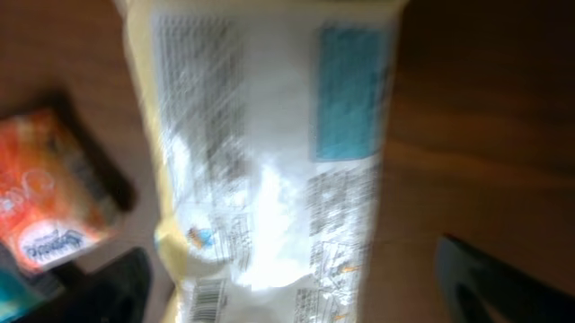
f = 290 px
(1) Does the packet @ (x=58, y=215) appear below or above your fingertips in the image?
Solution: above
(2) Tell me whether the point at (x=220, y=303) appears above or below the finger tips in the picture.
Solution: below
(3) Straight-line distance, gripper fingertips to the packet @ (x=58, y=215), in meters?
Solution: 0.123
